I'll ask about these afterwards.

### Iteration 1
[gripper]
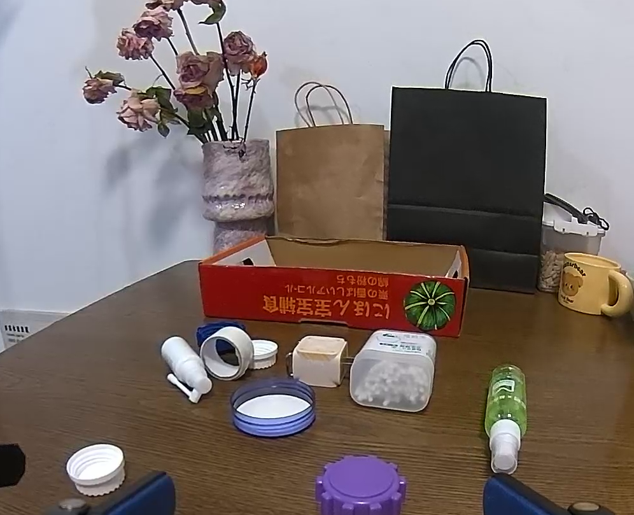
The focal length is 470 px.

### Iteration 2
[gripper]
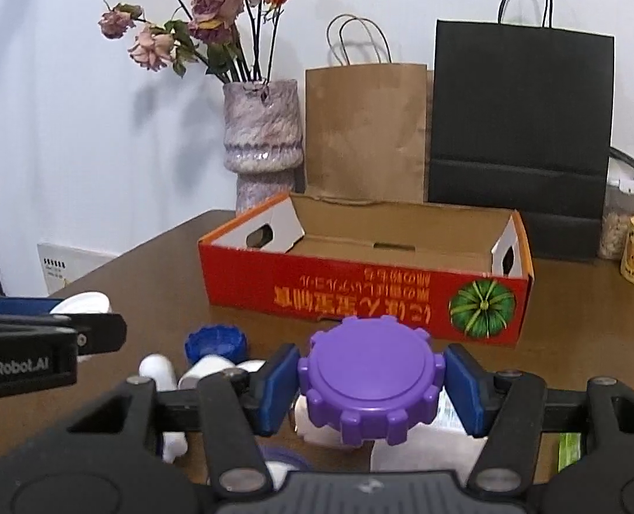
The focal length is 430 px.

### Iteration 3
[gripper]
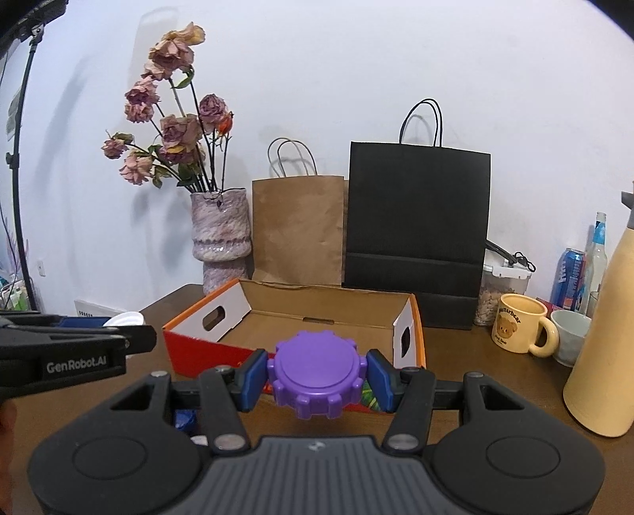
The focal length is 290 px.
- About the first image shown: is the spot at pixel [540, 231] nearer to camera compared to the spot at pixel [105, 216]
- Yes
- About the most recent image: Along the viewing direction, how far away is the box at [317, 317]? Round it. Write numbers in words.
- Fifty-four centimetres
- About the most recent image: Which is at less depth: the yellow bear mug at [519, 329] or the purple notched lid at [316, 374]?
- The purple notched lid
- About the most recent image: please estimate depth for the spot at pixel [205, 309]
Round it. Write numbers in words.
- Forty-five centimetres
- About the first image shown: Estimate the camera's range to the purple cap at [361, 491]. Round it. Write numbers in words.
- Twenty-four centimetres
